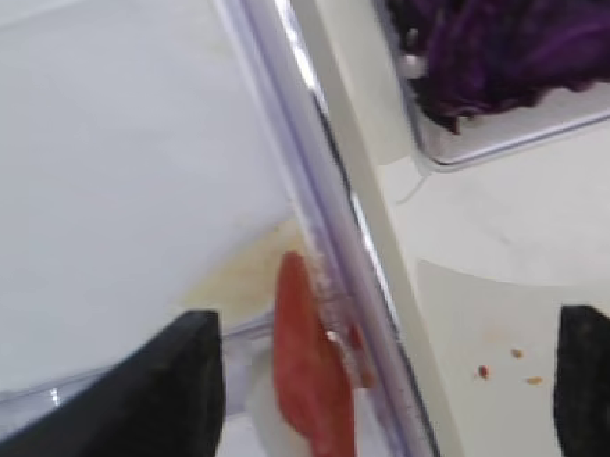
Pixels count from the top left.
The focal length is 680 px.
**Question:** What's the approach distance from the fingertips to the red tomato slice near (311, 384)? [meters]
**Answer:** 0.076 m

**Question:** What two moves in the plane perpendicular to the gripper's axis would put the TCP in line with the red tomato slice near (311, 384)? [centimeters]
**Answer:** left 2.4 cm, down 6.2 cm

